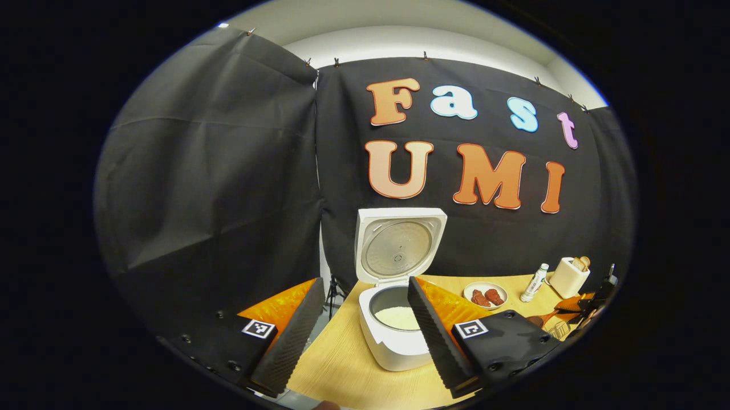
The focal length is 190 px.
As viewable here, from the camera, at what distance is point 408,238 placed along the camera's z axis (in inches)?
17.86

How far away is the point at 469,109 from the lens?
2.219 feet

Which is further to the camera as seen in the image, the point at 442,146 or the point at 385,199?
the point at 385,199

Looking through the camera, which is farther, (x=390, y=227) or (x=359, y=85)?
(x=359, y=85)

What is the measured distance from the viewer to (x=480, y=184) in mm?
732

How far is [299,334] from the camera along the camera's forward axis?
0.255 feet

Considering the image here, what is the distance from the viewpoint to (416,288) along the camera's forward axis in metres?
0.122

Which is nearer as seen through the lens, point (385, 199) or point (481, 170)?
point (481, 170)

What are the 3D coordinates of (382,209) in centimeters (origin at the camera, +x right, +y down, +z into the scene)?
(3.8, 0.5, 41.9)

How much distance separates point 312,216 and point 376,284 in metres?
0.606

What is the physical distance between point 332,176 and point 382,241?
65.6 centimetres

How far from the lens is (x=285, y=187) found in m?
0.751

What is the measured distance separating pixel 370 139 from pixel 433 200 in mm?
467

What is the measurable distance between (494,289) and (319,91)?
1521 millimetres

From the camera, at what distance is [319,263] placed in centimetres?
106.0

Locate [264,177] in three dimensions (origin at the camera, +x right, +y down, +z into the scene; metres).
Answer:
(-0.396, -0.134, 0.627)

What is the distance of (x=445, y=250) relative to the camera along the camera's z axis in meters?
0.852

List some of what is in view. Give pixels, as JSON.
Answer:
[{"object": "rice cooker", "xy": [396, 319]}, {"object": "spoon", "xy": [544, 319]}]
